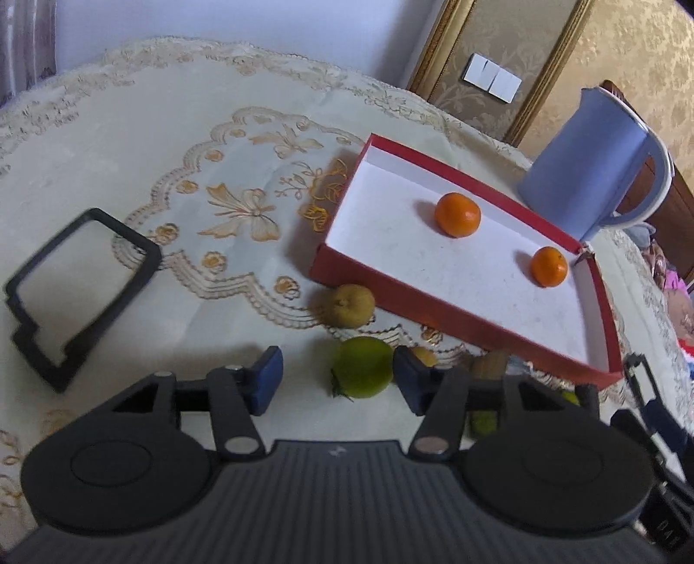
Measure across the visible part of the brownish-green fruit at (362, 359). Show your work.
True size ≈ 3.2 cm
Opposite edges: (361, 398), (363, 336)
Apparent size = sqrt((363 - 361)^2 + (398 - 336)^2) = 62 px
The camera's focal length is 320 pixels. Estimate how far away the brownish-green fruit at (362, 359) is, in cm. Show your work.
Distance from the camera = focal length * true size / apparent size = 320 * 3.2 / 62 = 16.5 cm
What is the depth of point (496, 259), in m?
0.30
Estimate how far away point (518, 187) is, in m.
0.46
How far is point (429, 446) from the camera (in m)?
0.06
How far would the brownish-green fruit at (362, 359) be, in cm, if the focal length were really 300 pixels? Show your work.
Distance from the camera = focal length * true size / apparent size = 300 * 3.2 / 62 = 15.5 cm
